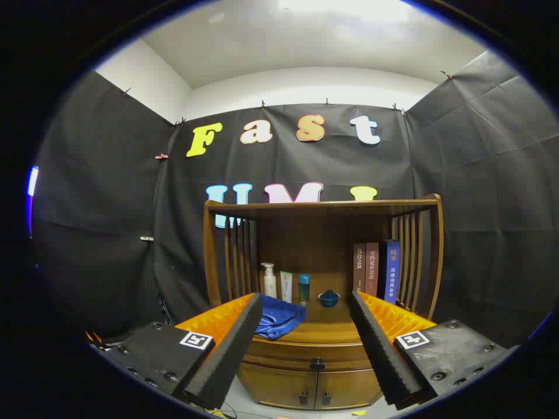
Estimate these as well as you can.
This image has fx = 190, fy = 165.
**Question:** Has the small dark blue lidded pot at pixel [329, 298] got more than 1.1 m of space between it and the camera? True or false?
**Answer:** false

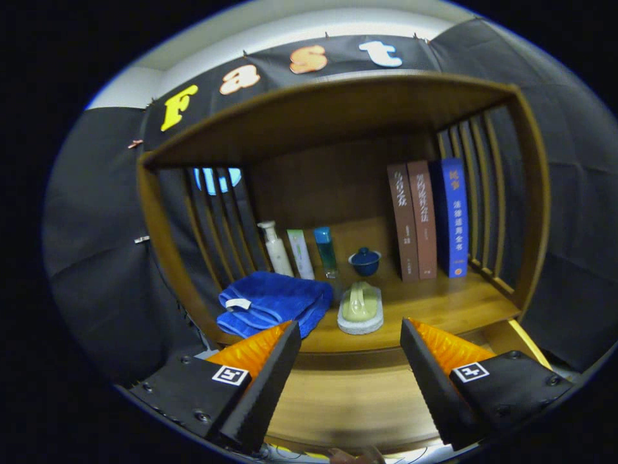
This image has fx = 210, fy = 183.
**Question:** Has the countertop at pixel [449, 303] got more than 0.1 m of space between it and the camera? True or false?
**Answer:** true

